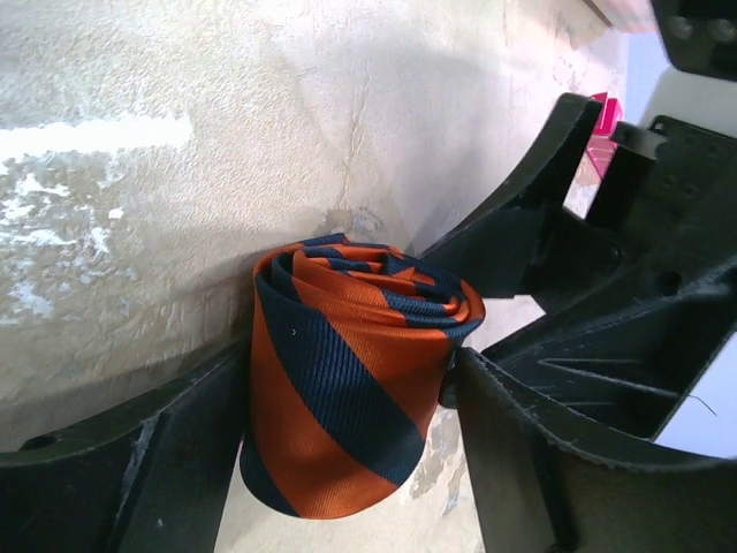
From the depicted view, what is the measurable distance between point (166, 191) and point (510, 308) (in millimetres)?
285

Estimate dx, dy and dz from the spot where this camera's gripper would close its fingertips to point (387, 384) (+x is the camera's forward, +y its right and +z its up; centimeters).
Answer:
(-2.0, 1.1, -0.5)

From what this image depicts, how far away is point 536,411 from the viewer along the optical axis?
0.295 feet

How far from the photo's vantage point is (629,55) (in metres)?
0.621

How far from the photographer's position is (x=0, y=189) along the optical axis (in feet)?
0.315

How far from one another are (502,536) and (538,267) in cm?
15.6

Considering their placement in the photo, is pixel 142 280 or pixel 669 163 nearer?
pixel 142 280

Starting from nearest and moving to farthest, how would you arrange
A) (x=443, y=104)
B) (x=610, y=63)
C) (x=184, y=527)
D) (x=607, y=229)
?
1. (x=184, y=527)
2. (x=607, y=229)
3. (x=443, y=104)
4. (x=610, y=63)

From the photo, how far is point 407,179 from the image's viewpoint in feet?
0.717

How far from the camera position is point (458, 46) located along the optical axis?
24.5cm

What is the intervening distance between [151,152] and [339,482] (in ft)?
0.352

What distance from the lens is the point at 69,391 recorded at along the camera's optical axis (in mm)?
111

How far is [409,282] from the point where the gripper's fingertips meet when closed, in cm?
3.2

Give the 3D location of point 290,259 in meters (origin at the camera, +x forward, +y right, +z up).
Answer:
(0.143, -0.027, 0.007)

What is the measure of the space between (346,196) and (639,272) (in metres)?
0.110

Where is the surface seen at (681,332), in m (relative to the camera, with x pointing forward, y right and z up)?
(0.151, 0.104, -0.018)

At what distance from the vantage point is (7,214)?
3.84 inches

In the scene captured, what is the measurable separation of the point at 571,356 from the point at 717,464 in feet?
0.384

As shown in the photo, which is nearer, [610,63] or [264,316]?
[264,316]

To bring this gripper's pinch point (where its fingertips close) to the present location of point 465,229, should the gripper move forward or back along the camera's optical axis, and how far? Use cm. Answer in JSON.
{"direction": "forward", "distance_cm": 5.4}

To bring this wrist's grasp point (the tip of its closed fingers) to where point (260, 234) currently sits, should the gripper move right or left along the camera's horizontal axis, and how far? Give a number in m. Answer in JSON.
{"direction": "left", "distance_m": 0.031}

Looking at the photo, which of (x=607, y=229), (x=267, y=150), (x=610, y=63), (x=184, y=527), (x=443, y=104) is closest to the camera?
(x=184, y=527)

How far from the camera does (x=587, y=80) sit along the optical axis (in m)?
0.462

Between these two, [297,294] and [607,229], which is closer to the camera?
[297,294]

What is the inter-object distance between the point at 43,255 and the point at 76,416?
41 millimetres

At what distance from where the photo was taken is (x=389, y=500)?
0.785 ft

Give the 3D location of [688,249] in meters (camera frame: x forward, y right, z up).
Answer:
(0.134, 0.094, 0.009)
